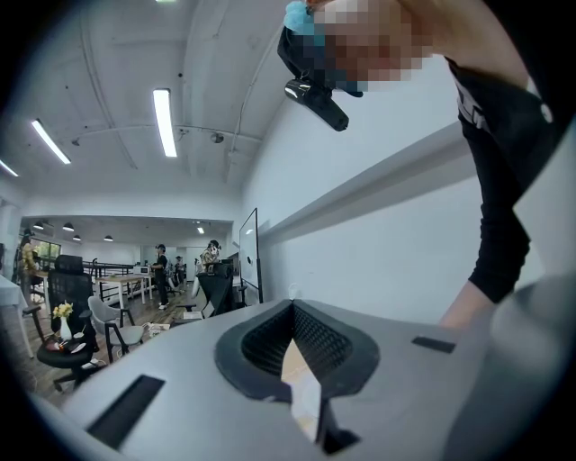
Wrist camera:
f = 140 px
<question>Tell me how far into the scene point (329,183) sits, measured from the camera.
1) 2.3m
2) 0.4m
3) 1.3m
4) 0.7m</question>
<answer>4</answer>
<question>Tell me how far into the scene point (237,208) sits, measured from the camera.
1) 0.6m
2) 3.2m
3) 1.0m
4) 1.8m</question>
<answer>2</answer>
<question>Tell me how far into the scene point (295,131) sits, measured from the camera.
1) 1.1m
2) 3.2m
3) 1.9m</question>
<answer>1</answer>
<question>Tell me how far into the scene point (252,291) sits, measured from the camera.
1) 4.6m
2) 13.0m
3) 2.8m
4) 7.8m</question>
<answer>3</answer>
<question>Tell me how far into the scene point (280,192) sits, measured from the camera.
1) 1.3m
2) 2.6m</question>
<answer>1</answer>
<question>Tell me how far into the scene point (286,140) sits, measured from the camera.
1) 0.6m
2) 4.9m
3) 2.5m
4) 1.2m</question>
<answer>4</answer>
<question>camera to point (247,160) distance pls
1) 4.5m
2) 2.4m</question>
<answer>2</answer>
